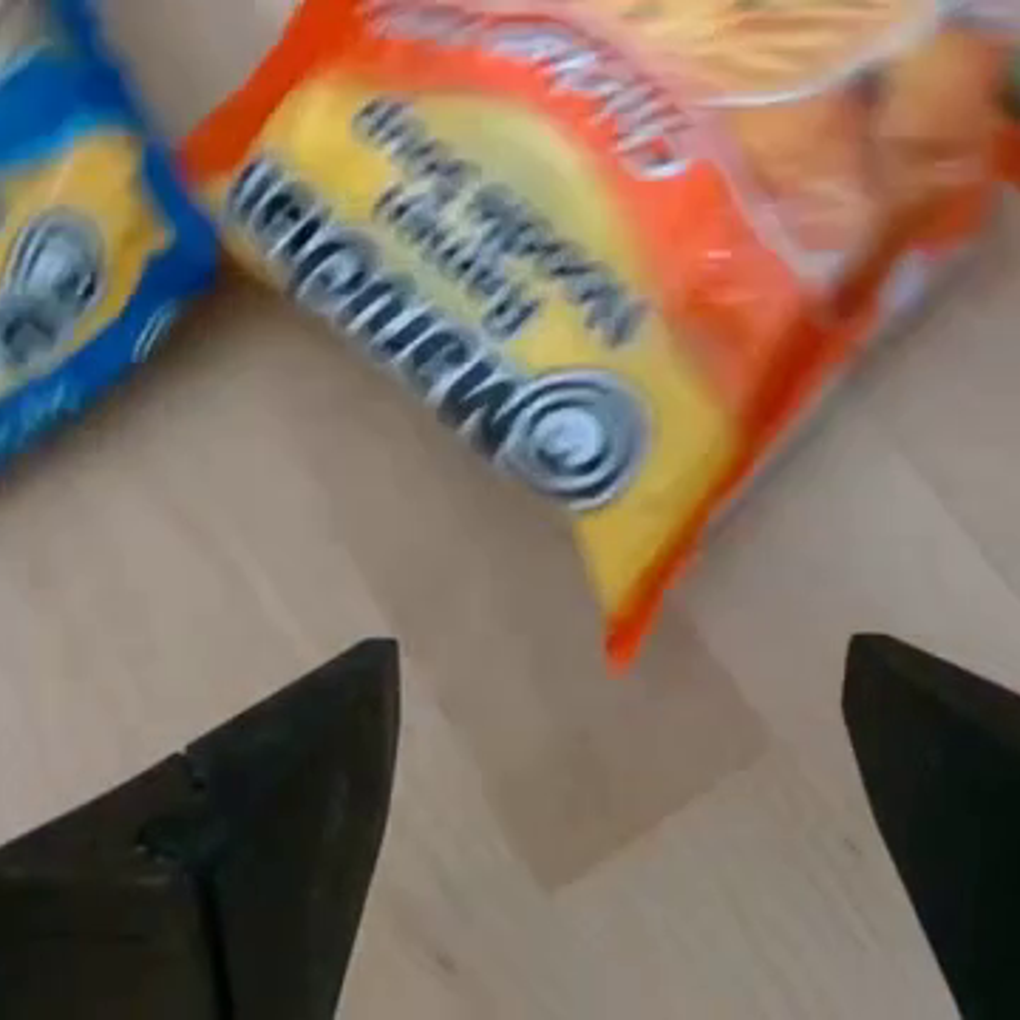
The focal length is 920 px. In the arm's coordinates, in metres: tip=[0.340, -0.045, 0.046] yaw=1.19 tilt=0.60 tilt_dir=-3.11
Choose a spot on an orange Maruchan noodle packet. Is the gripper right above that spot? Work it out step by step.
Orange Maruchan noodle packet: at (604, 202)
Where the gripper would land: (672, 677)
Error right in the image ≈ -0.005 m
Error up in the image ≈ 0.072 m
Image right, in the arm's axes = (cos(yaw), sin(yaw)) = (cos(1.19), sin(1.19)) = (0.372, 0.928)
Image up, in the arm's axes = (-sin(yaw), cos(yaw)) = (-0.928, 0.372)
Move = error right × image right + error up × image up = -0.005 × (0.372, 0.928) + 0.072 × (-0.928, 0.372) = (-0.069, 0.022) m
New position = tip + move = (0.340, -0.045) + (-0.069, 0.022) = (0.271, -0.023) m
Distance to move = √((-0.069)² + 0.022²) = 0.072 m
Lined up (within 0.02 m)? 0.072 ≥ 0.02, so no
